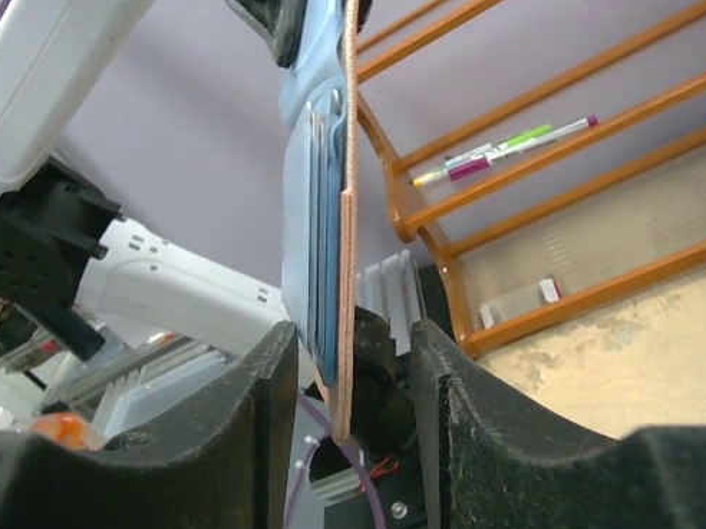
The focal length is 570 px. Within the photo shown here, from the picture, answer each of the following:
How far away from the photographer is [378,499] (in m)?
0.492

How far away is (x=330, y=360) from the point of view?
0.444 feet

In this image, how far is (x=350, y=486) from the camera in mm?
533

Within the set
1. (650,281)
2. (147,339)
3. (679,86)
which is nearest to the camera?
(679,86)

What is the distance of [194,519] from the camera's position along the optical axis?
0.056 metres

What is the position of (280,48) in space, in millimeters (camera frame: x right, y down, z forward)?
(-22, -66, 173)

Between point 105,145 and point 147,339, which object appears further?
point 147,339

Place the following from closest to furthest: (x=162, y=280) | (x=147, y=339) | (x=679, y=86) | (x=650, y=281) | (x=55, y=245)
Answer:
(x=55, y=245) → (x=162, y=280) → (x=679, y=86) → (x=650, y=281) → (x=147, y=339)

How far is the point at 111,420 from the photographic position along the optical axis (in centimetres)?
89.0

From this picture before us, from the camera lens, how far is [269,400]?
0.312 feet

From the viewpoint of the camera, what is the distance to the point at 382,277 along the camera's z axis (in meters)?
0.777

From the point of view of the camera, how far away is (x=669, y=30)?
0.541 metres

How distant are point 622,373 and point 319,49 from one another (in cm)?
43.8

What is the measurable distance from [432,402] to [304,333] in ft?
0.169

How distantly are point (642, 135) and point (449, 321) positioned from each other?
30.6 cm

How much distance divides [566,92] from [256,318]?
0.389 metres

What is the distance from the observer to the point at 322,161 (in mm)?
130

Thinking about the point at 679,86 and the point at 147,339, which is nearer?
the point at 679,86

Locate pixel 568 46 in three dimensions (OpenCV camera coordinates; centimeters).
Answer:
(23.1, -23.3, 59.9)

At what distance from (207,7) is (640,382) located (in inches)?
21.89

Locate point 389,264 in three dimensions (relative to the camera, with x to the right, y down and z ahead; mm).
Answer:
(51, 0, 789)

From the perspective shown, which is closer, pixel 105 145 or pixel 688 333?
pixel 688 333

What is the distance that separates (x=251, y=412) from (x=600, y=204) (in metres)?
0.633
